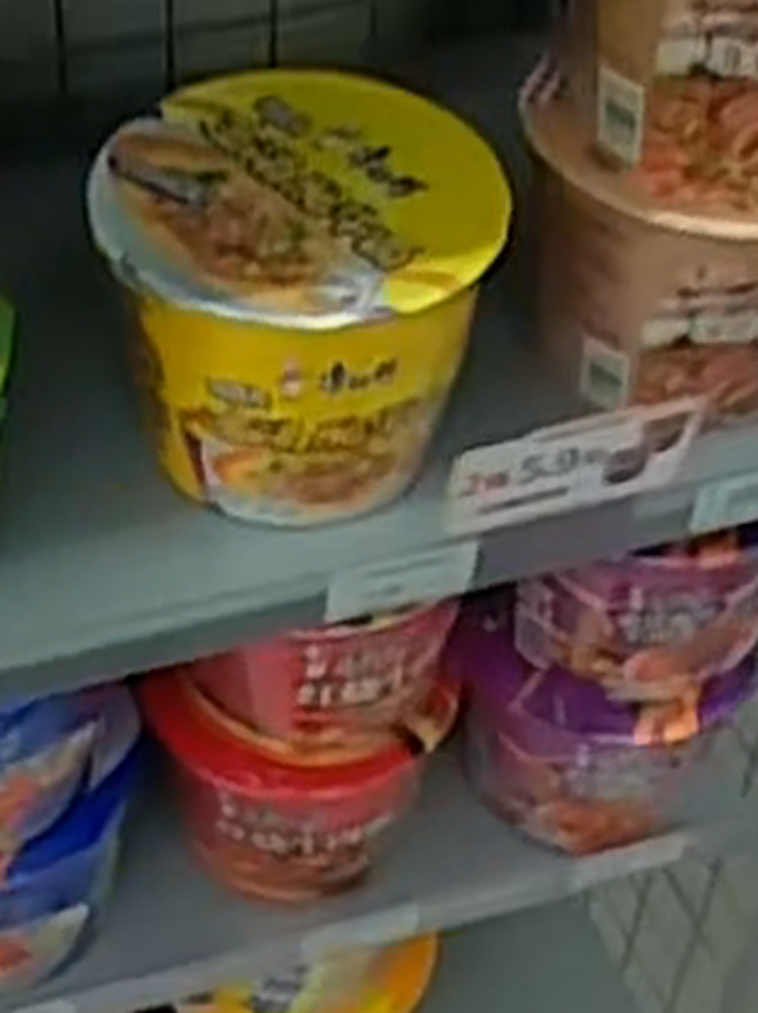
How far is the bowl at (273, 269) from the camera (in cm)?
65.5
